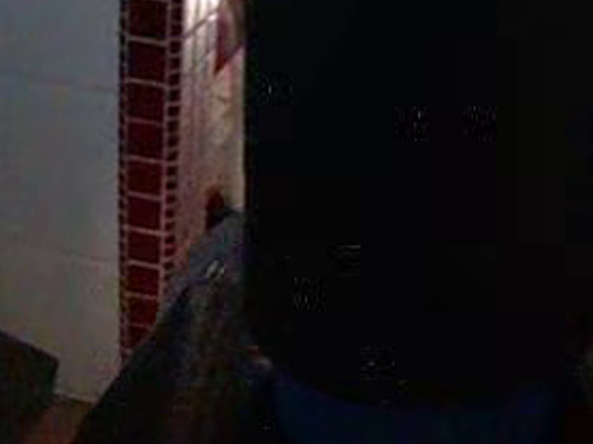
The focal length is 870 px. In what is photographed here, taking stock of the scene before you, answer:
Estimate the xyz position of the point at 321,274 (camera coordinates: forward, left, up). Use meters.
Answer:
(0.060, -0.002, -0.004)

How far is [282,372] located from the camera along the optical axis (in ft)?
0.213

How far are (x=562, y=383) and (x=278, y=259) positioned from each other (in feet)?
0.079

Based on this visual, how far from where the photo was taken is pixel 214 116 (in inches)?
50.84

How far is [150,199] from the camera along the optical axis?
3.459 ft

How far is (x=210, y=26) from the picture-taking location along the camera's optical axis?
106.4cm

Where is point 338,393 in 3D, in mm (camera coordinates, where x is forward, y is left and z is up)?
(63, -3, -12)

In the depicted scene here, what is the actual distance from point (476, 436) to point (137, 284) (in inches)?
42.50

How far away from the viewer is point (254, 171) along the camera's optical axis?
0.205 feet

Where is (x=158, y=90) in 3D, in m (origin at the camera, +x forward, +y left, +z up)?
(0.984, 0.157, 0.149)

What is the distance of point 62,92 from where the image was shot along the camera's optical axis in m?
1.018

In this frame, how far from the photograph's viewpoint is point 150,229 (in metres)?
1.075

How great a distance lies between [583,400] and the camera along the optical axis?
66 millimetres

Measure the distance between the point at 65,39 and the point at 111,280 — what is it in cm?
32.5

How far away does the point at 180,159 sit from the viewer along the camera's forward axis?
3.411 ft
